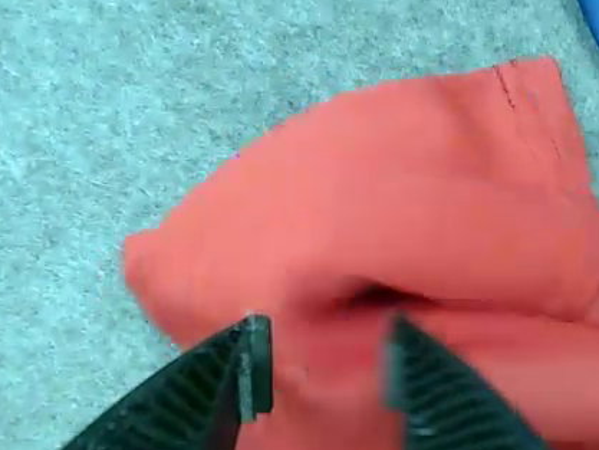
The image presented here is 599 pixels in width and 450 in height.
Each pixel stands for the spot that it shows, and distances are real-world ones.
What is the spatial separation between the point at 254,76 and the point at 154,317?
85mm

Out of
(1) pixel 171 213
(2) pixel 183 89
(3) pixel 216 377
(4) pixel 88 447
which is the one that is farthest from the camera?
(2) pixel 183 89

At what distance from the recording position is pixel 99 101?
0.221m

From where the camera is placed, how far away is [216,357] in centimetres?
11.7

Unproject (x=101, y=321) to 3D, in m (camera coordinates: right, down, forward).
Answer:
(-0.067, 0.032, 0.221)

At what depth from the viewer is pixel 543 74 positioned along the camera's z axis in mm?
202

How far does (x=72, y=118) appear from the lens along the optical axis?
8.73 inches

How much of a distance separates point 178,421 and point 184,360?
0.016 meters

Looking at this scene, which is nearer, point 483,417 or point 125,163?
point 483,417

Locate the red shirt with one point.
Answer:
(453, 230)

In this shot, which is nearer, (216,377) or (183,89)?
(216,377)

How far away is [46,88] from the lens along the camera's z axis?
0.222 metres

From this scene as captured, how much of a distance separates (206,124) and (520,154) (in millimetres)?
100

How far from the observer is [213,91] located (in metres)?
0.218

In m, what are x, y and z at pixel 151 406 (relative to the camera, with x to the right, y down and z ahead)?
(-0.023, 0.028, 0.101)

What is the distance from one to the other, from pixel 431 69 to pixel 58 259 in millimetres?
139

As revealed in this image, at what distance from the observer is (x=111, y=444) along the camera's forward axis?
0.092 m

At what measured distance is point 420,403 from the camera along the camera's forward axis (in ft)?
0.339
